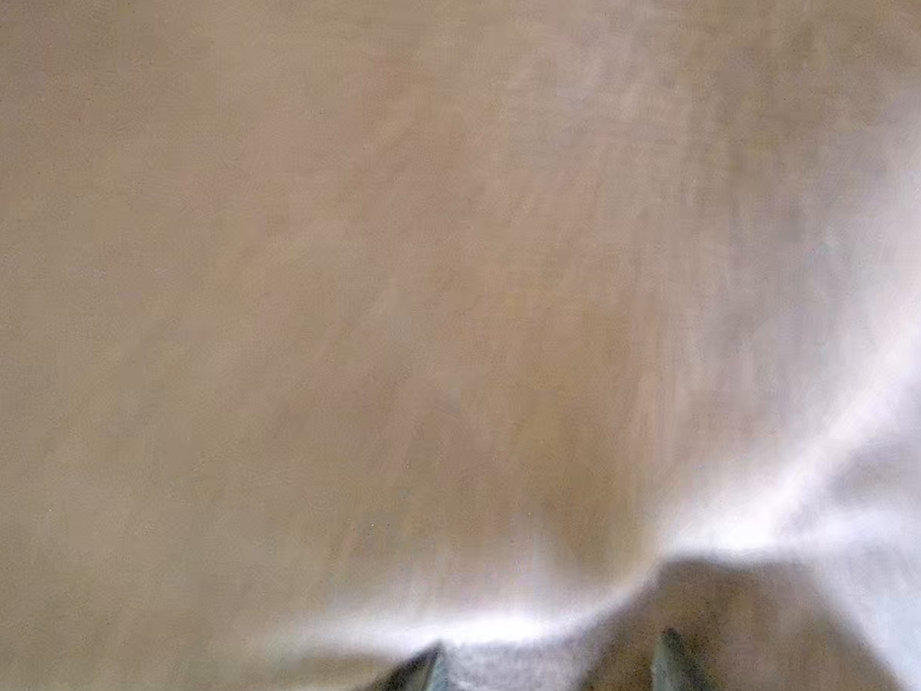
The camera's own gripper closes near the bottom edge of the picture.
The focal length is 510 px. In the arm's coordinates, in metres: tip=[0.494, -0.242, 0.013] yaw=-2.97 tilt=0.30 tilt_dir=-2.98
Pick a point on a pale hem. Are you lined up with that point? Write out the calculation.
Pale hem: pixel (506, 679)
Where the gripper would land: (537, 660)
Error right in the image ≈ -0.006 m
Error up in the image ≈ -0.003 m
Image right, in the arm's axes = (cos(yaw), sin(yaw)) = (cos(-2.97), sin(-2.97)) = (-0.985, -0.171)
Image up, in the arm's axes = (-sin(yaw), cos(yaw)) = (0.171, -0.985)
Move = error right * image right + error up * image up = -0.006 * (-0.985, -0.171) + (-0.003) * (0.171, -0.985) = (0.005, 0.004) m
Target = tip + move = (0.494, -0.242) + (0.005, 0.004) = (0.499, -0.238) m
Distance to move = sqrt(0.005^2 + 0.004^2) = 0.006 m
Lined up (within 0.02 m)? 0.006 < 0.02, so yes
